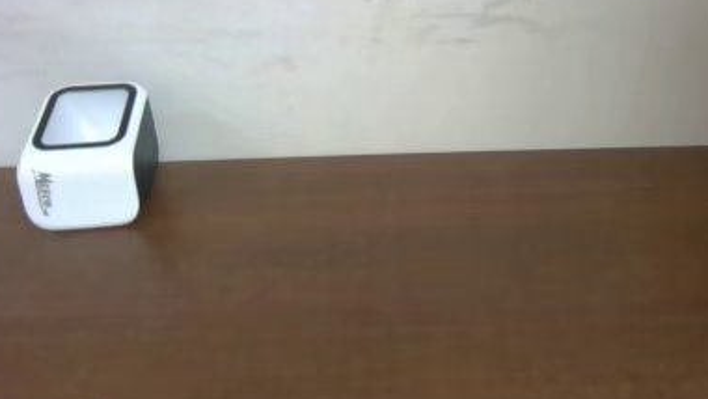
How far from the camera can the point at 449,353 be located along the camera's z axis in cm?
35.8

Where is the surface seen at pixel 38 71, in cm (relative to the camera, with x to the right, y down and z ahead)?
(-30.0, -12.2, 61.4)

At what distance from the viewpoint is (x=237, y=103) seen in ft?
2.029

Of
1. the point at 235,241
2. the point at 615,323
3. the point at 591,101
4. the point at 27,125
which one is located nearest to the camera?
the point at 615,323

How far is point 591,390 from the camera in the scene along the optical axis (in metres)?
0.320

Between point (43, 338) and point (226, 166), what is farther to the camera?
point (226, 166)

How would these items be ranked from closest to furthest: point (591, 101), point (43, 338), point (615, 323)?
point (615, 323), point (43, 338), point (591, 101)

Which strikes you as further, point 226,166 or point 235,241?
point 226,166

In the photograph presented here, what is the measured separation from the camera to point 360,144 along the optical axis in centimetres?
63.3

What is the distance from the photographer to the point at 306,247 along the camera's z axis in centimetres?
48.0

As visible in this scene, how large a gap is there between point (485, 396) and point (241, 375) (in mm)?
140

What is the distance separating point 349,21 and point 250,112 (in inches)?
5.33

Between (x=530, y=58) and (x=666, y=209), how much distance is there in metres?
0.195

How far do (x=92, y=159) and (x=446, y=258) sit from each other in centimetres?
29.2

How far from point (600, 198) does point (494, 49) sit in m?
0.177

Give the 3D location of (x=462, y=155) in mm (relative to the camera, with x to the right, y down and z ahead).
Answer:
(114, -45, 622)

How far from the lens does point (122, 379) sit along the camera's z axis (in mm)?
360

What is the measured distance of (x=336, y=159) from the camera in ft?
2.066

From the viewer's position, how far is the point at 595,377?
12.93 inches

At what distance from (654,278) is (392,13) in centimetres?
33.1

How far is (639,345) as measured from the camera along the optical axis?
0.349 metres

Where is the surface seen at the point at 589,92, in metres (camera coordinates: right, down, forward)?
(0.239, -0.109, 0.595)

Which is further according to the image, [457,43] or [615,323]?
[457,43]
